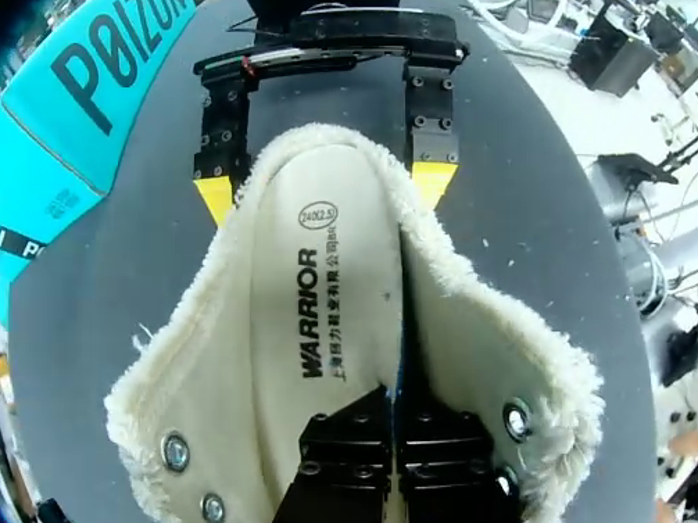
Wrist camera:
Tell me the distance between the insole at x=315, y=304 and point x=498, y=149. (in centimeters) It's about 15.7 cm.
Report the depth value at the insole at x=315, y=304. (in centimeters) 11.1 cm from the camera.
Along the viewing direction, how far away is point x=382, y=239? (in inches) Its depth is about 4.4 in.
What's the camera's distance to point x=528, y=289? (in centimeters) It's about 14.0 cm away.
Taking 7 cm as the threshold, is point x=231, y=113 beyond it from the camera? yes
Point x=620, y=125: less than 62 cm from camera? no
